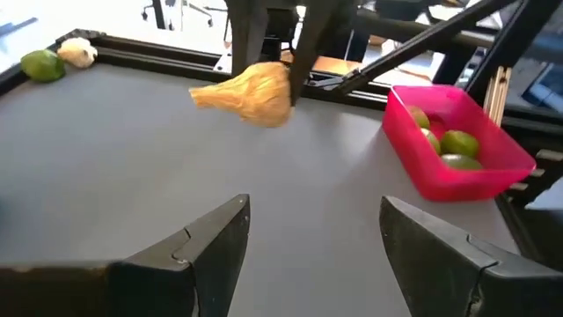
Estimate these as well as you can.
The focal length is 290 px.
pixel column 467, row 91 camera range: 0.463 metres
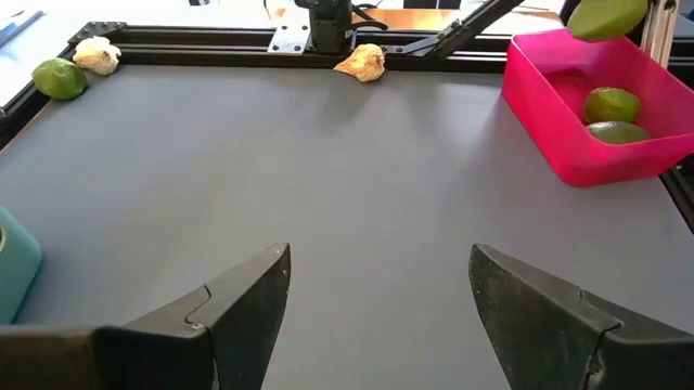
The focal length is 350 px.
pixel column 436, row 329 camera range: 0.267 metres
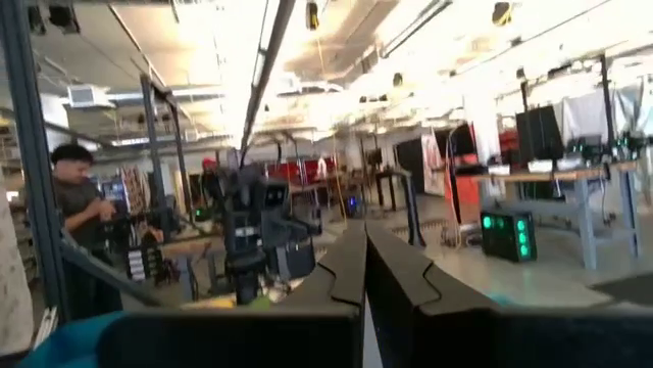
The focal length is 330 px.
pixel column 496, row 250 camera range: 3.629 metres
